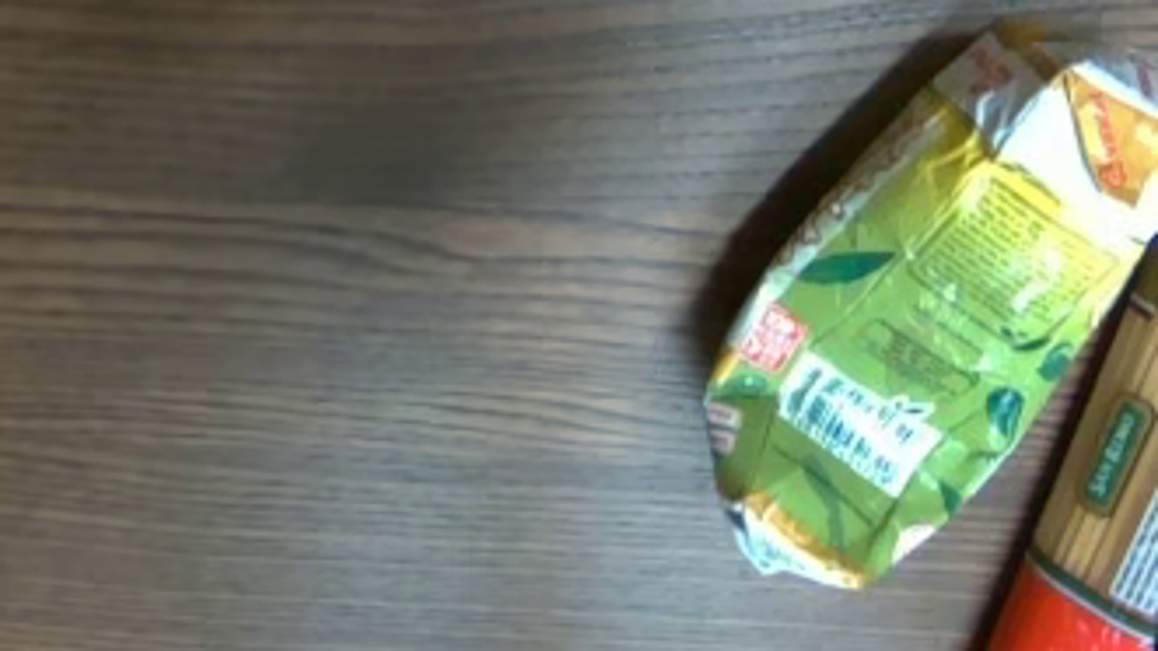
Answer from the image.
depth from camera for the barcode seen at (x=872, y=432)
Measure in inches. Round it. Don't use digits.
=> ten inches
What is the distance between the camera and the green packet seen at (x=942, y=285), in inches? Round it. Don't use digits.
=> ten inches
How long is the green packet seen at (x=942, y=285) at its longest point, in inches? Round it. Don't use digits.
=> five inches
